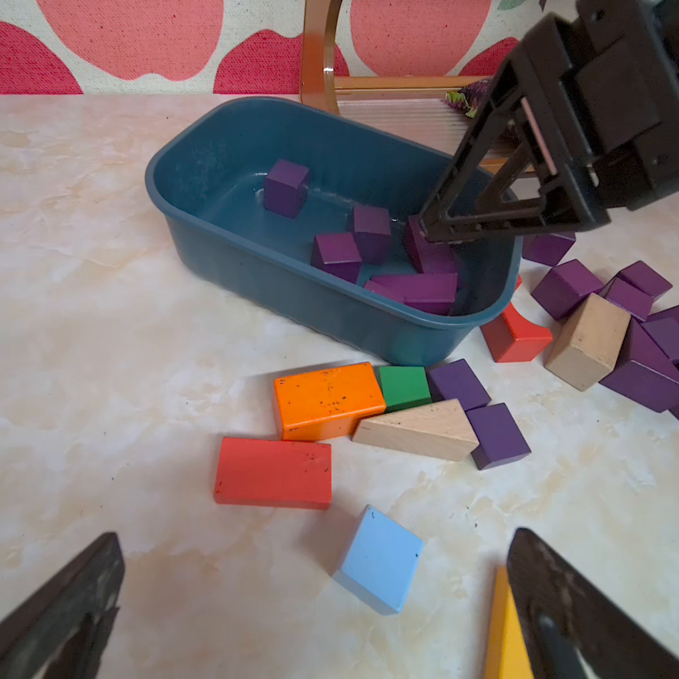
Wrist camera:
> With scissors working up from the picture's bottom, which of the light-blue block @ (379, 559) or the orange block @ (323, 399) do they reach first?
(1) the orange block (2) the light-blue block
2
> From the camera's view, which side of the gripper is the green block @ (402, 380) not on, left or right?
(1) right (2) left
2
